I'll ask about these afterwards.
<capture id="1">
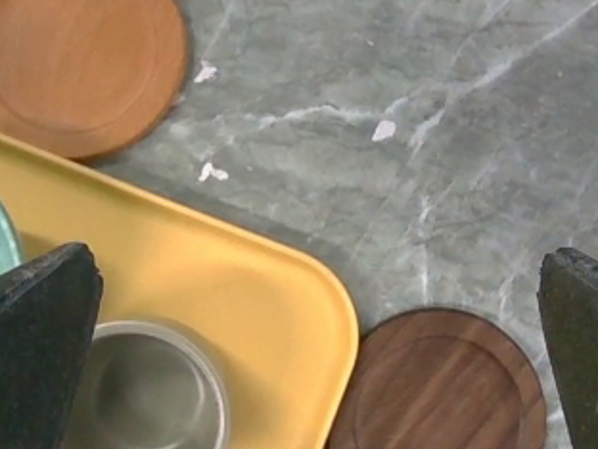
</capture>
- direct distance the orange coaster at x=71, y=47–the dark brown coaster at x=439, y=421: 8 inches.
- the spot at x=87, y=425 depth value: 11 inches.
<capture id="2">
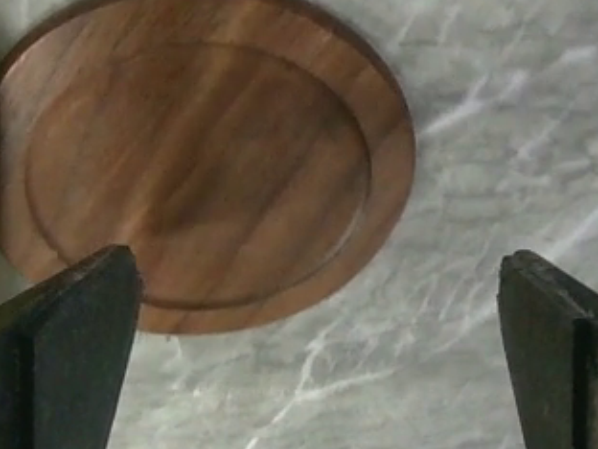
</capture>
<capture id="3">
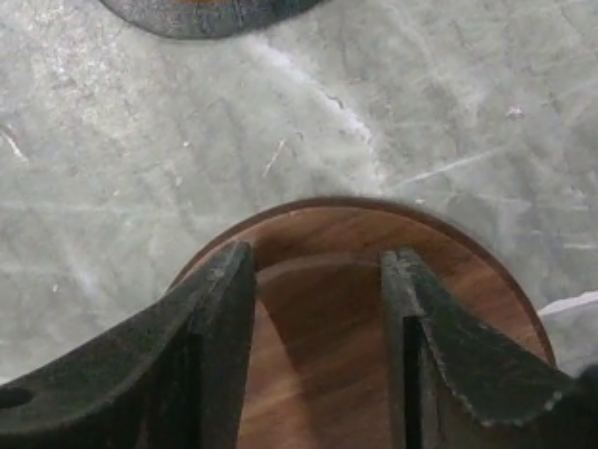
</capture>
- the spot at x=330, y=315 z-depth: 6 inches.
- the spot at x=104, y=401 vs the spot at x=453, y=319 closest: The spot at x=104, y=401.
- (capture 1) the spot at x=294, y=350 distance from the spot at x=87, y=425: 3 inches.
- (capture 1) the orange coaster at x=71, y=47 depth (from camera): 12 inches.
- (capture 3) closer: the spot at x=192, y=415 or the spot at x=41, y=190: The spot at x=192, y=415.
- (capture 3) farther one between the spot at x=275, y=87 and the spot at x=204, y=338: The spot at x=275, y=87.
